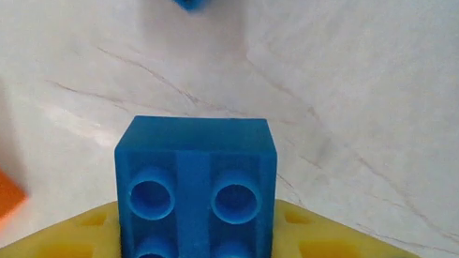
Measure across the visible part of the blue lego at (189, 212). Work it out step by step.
Actual size ≈ 2.9 cm
Endpoints: (119, 212), (273, 212)
Size in the image = 273 − 119 = 154 px
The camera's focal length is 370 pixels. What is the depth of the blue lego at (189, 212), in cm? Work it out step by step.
Depth = focal length × actual size / size in the image = 370 × 2.9 / 154 = 7.0 cm
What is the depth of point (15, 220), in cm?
14.7
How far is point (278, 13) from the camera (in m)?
0.12
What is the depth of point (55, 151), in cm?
13.8
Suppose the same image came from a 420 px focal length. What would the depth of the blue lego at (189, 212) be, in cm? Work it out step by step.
Depth = focal length × actual size / size in the image = 420 × 2.9 / 154 = 7.9 cm
